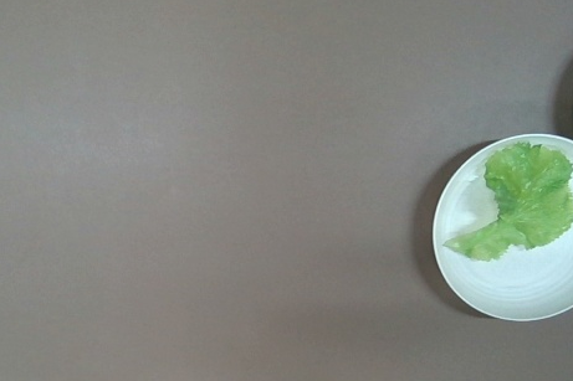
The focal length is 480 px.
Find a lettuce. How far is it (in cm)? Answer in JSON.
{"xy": [528, 175], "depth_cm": 57.8}
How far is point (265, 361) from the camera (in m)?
0.640
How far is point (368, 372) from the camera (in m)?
0.635
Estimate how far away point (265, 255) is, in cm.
62.1
